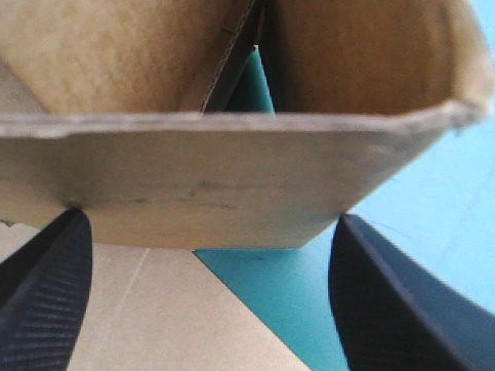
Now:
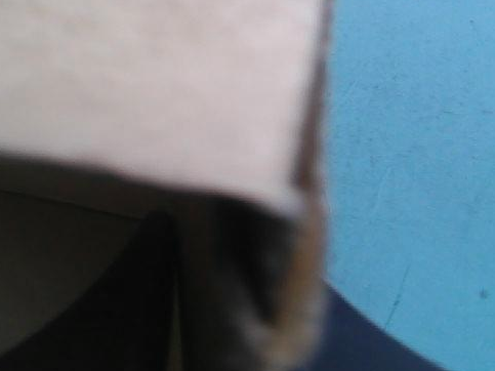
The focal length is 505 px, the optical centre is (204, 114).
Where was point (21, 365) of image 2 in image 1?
on the gripper
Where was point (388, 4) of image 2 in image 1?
out of view
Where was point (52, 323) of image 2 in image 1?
on the gripper
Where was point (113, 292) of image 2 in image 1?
on the gripper
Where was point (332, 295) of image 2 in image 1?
on the gripper
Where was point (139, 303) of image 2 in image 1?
on the gripper
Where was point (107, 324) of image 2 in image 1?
on the gripper
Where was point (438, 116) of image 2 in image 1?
out of view
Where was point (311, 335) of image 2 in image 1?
on the gripper
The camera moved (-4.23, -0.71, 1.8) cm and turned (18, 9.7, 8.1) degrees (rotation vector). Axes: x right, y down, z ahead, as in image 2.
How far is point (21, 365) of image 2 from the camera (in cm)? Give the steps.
Same point in image 1: it moves with the camera, so can't triangulate
Depth: about 6.2 cm
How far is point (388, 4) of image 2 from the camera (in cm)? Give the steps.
Same point in image 1: out of view, so can't triangulate
Depth: about 33.1 cm
